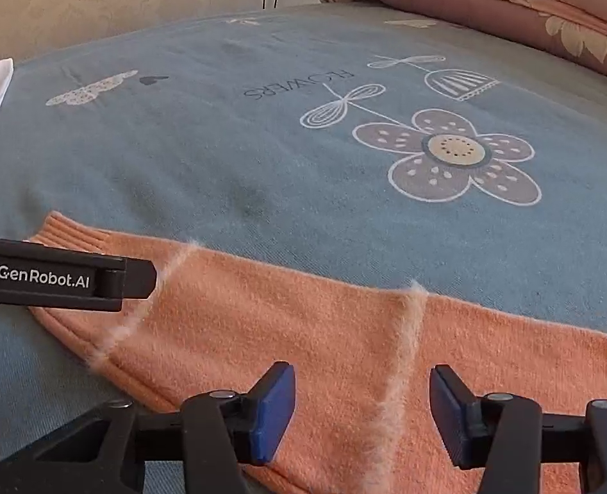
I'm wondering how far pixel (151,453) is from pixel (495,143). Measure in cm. 40 centimeters.
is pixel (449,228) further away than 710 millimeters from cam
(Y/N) N.
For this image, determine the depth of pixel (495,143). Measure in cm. 41 centimeters.
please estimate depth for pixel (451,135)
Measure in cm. 41 centimeters.
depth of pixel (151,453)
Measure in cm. 9 centimeters.
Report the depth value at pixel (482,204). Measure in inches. 13 inches.
